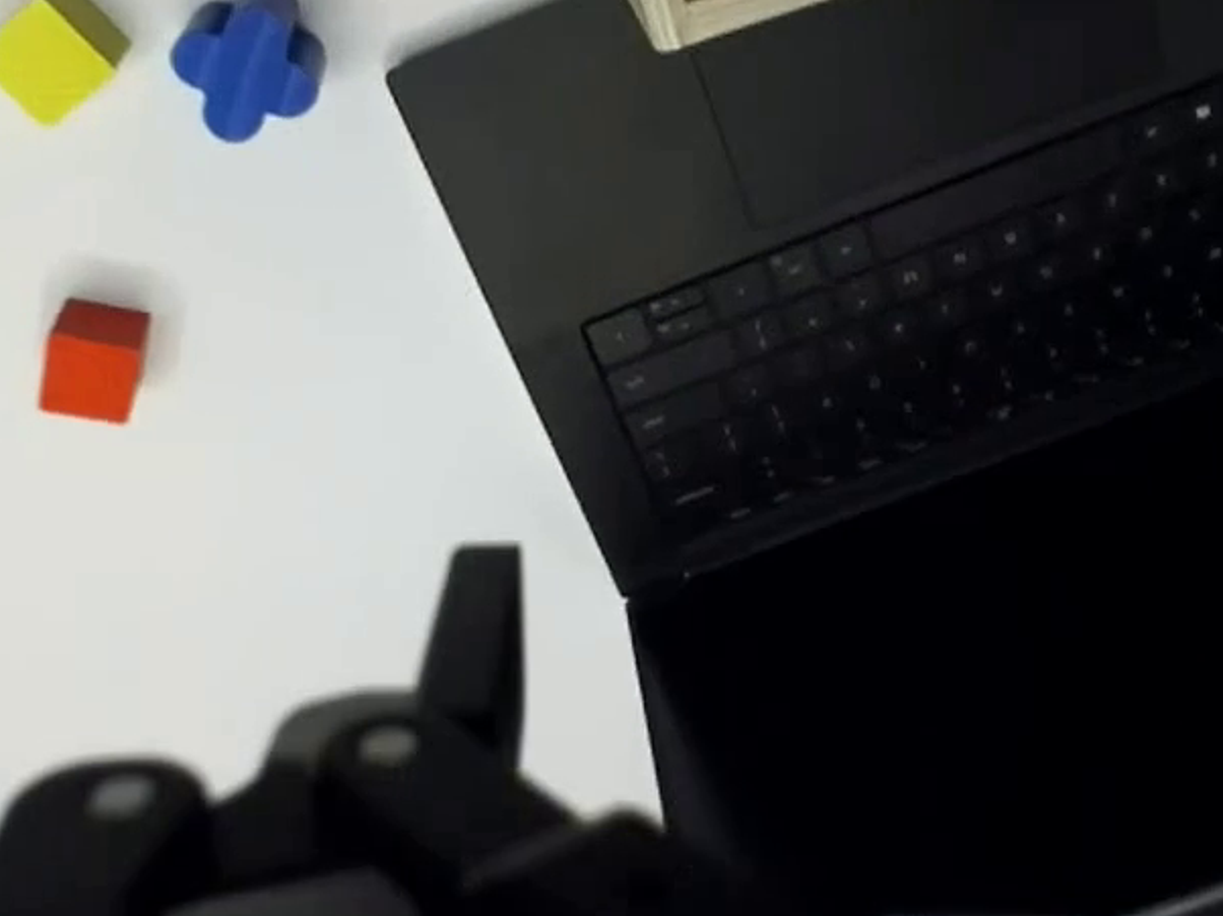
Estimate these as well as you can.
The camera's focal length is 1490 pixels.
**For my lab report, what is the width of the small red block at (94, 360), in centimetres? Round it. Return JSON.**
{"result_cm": 3}

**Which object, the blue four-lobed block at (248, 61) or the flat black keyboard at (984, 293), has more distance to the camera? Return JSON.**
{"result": "flat black keyboard"}

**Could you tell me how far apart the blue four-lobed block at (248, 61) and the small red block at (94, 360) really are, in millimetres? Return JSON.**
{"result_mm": 125}

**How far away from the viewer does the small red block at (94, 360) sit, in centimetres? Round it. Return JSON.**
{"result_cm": 50}

